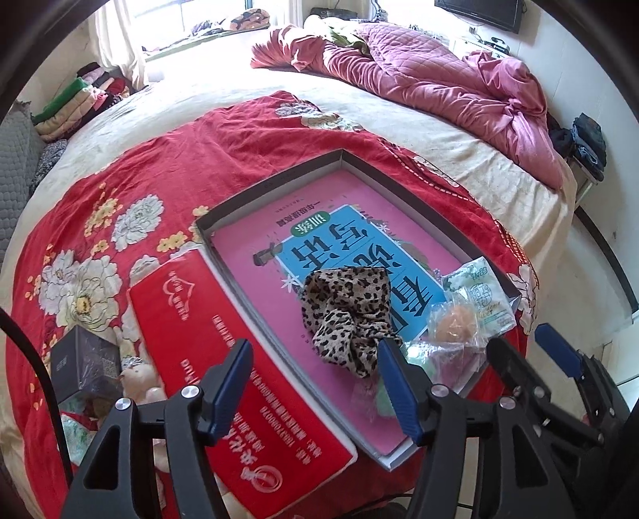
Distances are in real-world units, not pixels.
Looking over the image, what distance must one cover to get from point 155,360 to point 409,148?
1.521 feet

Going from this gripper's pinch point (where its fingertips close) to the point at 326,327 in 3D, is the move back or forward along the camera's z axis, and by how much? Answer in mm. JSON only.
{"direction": "forward", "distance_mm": 55}

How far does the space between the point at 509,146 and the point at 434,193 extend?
0.387m

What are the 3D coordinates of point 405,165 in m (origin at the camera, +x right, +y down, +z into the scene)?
(0.134, -0.172, 0.326)

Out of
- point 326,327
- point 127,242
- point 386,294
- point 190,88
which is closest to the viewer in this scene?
point 326,327

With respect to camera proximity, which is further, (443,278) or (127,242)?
(127,242)

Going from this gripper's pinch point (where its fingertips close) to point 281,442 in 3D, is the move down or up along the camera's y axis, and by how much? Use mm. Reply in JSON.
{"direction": "down", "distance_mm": 49}

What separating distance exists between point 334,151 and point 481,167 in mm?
306

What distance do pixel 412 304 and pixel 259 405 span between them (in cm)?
17.3

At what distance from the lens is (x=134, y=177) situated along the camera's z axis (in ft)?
1.153

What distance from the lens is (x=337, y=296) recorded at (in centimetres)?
19.8

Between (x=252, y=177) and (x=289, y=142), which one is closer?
(x=252, y=177)

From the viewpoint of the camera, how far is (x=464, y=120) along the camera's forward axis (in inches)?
16.98

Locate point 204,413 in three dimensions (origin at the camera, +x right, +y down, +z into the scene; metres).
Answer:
(-0.038, 0.045, 0.068)

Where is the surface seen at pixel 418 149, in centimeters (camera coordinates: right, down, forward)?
(18.4, -23.7, 37.4)

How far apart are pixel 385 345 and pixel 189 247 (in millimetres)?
250

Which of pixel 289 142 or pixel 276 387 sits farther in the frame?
pixel 289 142

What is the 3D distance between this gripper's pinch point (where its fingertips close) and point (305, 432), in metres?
0.050

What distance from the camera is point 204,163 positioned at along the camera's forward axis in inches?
13.82

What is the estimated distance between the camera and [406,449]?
0.147 m

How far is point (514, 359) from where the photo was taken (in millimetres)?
95

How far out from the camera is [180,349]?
12.5cm

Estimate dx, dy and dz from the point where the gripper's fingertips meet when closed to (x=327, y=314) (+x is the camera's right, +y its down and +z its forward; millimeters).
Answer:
(9, -7, 66)

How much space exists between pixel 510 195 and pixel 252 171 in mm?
455

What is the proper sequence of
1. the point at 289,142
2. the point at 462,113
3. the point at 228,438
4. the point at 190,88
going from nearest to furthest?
the point at 228,438 < the point at 289,142 < the point at 462,113 < the point at 190,88

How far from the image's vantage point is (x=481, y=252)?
0.738 feet

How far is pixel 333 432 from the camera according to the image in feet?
0.376
